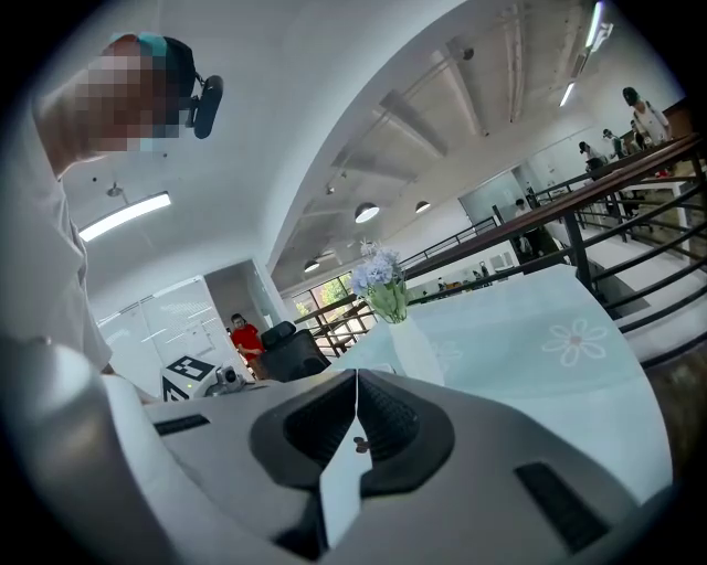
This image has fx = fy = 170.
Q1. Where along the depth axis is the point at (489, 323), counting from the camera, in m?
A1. Somewhere near 0.45 m.

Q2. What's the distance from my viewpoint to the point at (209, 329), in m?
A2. Approximately 2.00 m.

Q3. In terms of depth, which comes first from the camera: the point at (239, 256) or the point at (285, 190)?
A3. The point at (285, 190), I think.

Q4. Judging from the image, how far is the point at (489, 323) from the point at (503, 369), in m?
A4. It comes to 0.21 m.

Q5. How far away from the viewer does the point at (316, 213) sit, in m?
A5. Roughly 4.02 m from the viewpoint.

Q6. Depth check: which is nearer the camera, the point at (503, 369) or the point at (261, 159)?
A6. The closer one is the point at (503, 369).

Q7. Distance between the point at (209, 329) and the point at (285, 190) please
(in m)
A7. approx 2.28 m

